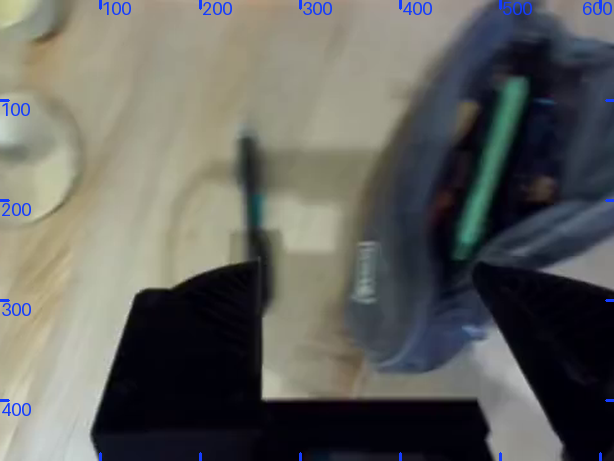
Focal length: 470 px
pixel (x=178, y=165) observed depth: 33.7 centimeters
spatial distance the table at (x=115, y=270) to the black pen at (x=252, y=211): 11.6 centimeters
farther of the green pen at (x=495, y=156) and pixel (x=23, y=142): pixel (x=23, y=142)
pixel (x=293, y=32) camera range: 32.9 centimeters
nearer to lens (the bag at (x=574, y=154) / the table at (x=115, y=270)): the bag
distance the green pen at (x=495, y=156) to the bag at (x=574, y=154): 4.3 centimeters
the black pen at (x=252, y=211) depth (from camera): 32.9 centimeters
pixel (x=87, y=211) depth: 34.3 centimeters
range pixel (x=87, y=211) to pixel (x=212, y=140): 11.2 centimeters
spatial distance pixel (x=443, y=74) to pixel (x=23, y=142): 29.9 centimeters
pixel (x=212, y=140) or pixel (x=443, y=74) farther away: pixel (x=212, y=140)
